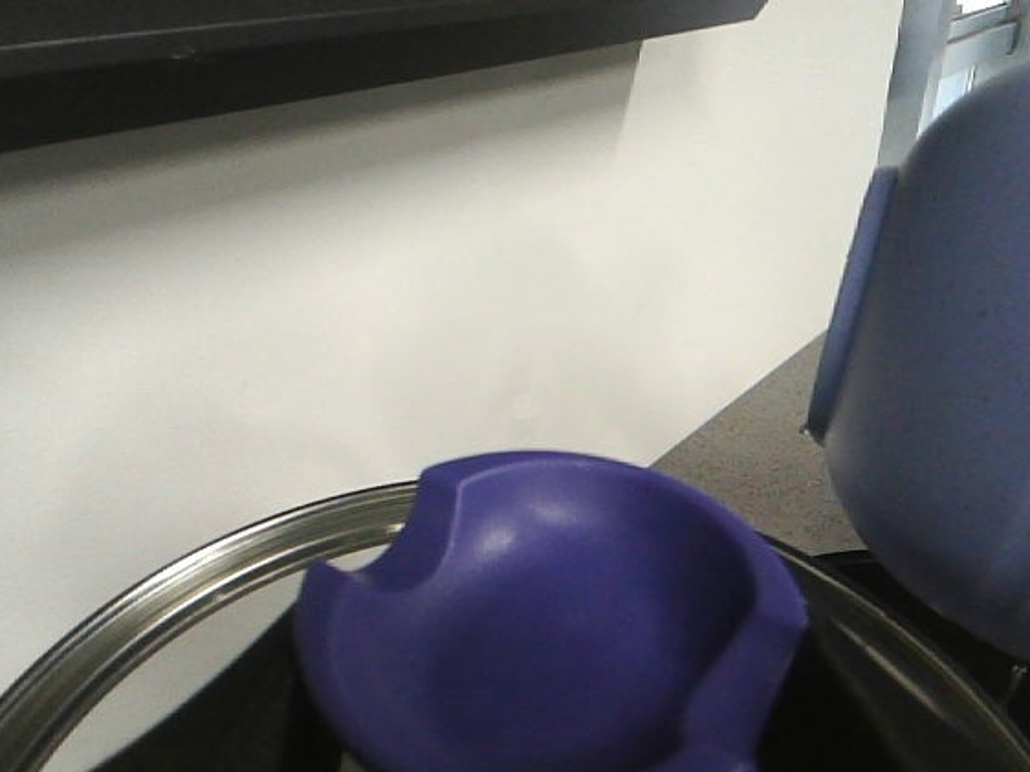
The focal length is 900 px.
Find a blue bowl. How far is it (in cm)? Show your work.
Pixel: (558, 661)
Endpoints: (325, 564), (766, 715)
Size in pixels = √((766 - 325)² + (715 - 564)²) = 466 px
Real size ≈ 5.5 cm
Depth = focal length · real size / size in pixels = 900 · 5.5 / 466 = 10.6 cm
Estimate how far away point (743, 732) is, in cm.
9.8
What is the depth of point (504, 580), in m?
0.120
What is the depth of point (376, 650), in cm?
10.6
